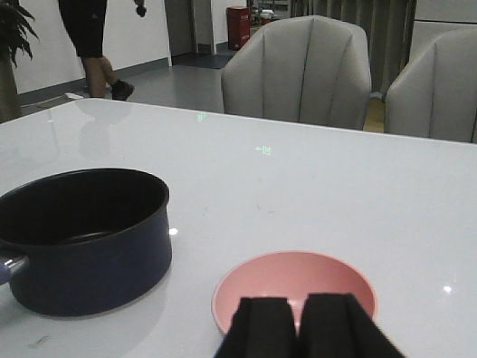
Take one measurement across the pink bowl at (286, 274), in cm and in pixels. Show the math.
Actual size ≈ 13.4 cm
Edges: (214, 293), (370, 285)
Size in pixels = √((370 - 214)² + (293 - 285)²) = 156 px
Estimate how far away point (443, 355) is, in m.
0.391
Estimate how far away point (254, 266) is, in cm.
41.9
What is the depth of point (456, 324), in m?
0.424
